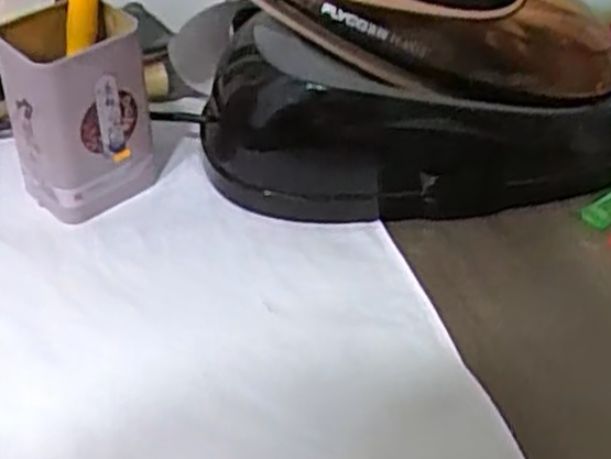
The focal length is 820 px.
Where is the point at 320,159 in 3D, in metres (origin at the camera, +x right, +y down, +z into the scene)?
(0.010, -0.047, 0.549)

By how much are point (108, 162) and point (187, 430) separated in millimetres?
182

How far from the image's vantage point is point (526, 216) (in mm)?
532

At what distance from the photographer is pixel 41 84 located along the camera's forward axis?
0.441m

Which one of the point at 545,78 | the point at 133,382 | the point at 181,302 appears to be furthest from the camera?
the point at 545,78

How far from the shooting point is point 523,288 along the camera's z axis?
1.583 ft

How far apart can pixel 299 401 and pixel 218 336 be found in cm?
5.8

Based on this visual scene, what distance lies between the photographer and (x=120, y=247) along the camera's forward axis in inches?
19.56

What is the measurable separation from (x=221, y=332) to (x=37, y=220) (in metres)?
0.150

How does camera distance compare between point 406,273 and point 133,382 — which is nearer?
point 133,382

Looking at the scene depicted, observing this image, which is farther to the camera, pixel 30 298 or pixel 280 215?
pixel 280 215

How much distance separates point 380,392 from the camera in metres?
0.418

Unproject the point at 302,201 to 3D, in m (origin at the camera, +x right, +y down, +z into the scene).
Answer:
(-0.002, -0.017, 0.510)

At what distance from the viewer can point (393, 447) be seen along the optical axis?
1.295 feet

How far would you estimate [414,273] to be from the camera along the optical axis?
0.488m

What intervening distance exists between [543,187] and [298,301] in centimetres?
18.7

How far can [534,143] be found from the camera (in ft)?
1.703

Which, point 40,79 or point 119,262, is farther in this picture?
point 119,262

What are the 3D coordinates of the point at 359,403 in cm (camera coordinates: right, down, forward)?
(2.7, 8.7, 41.3)

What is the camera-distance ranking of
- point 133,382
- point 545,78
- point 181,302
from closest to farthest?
point 133,382 → point 181,302 → point 545,78

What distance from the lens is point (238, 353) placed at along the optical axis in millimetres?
431

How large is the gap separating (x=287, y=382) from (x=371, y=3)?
0.712 ft

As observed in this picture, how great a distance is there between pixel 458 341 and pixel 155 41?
12.34 inches
